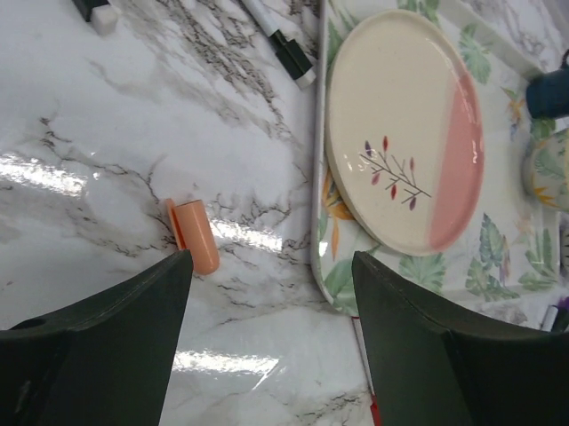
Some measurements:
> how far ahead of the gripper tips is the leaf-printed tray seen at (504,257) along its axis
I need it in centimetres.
14.7 centimetres
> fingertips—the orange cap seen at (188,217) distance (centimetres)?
5.8 centimetres
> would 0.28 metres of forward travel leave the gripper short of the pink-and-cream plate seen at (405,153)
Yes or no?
no
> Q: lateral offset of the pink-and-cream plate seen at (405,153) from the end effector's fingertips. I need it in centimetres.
right by 10.8 centimetres
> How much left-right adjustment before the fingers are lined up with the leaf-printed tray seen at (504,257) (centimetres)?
right by 26.9 centimetres
